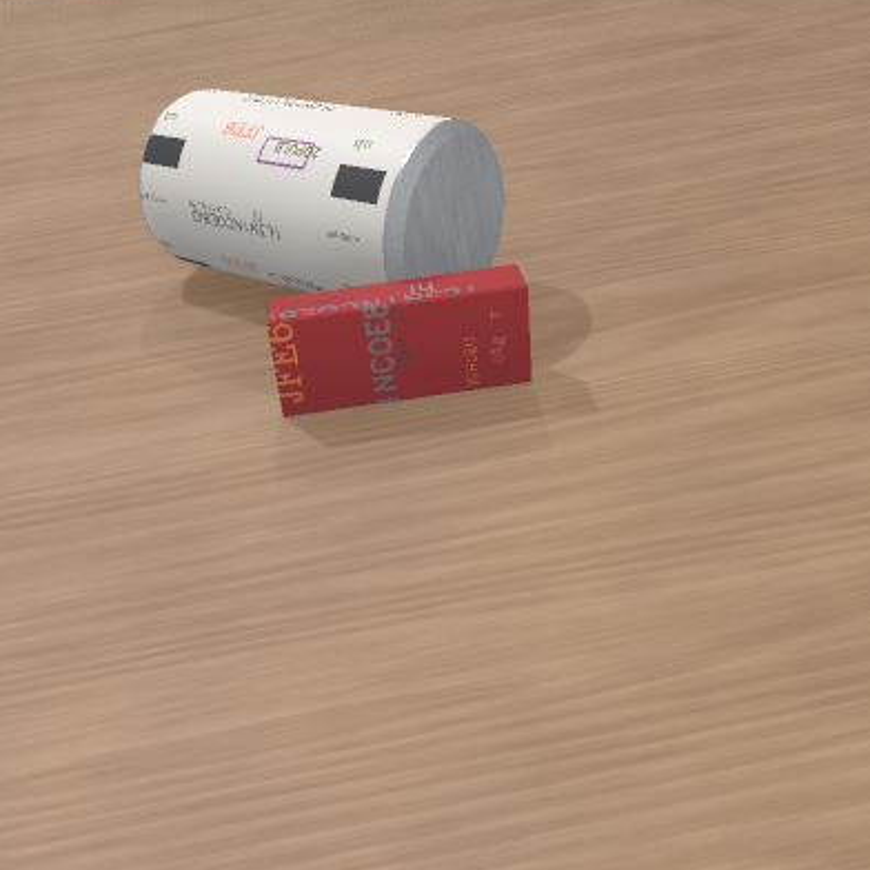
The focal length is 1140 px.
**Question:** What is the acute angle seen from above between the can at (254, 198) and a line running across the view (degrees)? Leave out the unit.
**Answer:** 35

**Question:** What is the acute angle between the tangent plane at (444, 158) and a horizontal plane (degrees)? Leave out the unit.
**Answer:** 89

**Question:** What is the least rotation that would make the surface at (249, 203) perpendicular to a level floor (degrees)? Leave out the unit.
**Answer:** 18

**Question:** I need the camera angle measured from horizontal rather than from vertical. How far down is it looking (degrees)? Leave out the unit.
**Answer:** 33

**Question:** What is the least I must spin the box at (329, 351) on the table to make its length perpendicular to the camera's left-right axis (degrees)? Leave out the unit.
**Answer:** 85

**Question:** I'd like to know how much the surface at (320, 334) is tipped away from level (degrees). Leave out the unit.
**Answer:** 90

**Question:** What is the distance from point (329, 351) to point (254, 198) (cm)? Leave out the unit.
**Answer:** 7.6

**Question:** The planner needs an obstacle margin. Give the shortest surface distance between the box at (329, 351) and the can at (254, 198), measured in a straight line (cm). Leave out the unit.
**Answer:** 1.4

